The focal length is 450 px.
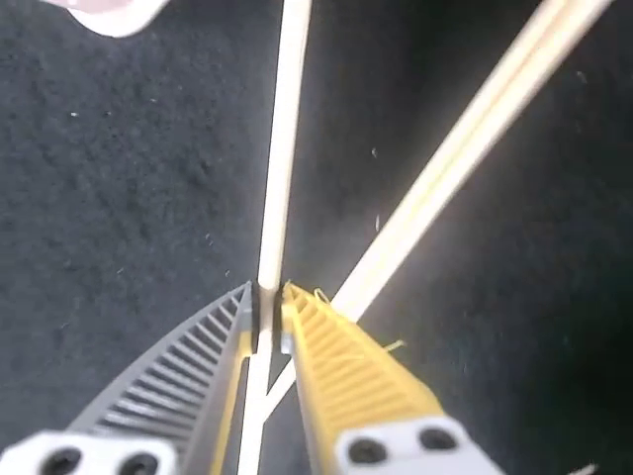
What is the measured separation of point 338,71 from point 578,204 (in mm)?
86

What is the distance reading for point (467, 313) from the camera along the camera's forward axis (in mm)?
154

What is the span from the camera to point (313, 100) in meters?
0.15

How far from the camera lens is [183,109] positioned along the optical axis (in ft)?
0.54

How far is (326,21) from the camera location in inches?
5.80

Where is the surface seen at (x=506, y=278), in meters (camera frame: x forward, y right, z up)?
(0.149, 0.066, -0.015)

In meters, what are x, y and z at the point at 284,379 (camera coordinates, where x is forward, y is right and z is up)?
(0.169, -0.008, -0.056)

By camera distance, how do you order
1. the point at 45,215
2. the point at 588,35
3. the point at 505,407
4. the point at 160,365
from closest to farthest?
the point at 160,365 → the point at 588,35 → the point at 505,407 → the point at 45,215

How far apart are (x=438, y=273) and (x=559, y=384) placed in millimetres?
54

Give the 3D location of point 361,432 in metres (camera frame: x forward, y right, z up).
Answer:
(0.075, 0.009, -0.034)

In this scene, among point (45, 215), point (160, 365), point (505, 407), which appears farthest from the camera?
point (45, 215)

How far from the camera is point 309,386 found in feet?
0.31

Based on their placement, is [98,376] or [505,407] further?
[98,376]

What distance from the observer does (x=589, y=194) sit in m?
0.14

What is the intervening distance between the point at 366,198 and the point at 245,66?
6.2cm

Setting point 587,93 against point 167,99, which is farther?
point 167,99

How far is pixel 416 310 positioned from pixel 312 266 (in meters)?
0.04

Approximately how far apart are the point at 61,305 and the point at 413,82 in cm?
16.9

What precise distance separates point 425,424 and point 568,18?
0.12 metres

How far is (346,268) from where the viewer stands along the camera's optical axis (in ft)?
0.53

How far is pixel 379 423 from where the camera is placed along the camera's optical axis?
0.08 metres

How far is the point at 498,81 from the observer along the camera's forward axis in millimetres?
138

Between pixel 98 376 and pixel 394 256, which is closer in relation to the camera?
pixel 394 256
